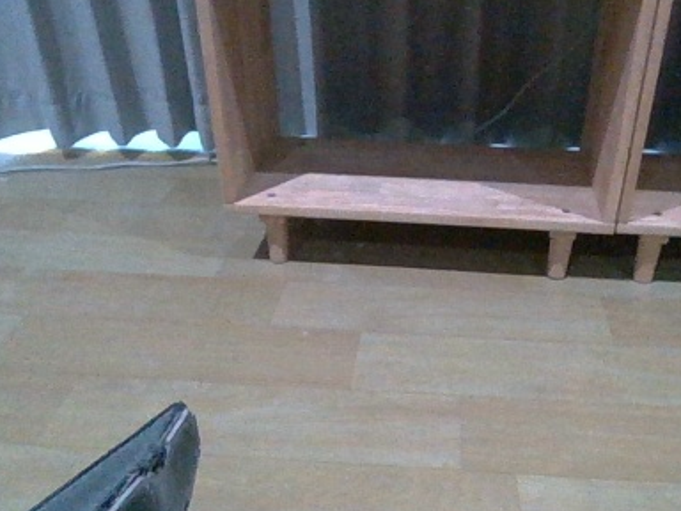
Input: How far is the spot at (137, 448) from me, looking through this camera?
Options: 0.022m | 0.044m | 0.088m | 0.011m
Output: 0.088m
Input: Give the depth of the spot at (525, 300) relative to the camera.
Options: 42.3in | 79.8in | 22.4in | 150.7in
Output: 42.3in
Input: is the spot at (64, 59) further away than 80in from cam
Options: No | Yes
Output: No
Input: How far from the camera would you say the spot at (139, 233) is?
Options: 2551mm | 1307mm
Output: 1307mm
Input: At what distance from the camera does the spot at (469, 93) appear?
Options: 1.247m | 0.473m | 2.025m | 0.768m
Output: 1.247m
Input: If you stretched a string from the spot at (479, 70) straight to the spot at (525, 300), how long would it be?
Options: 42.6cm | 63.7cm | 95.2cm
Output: 42.6cm
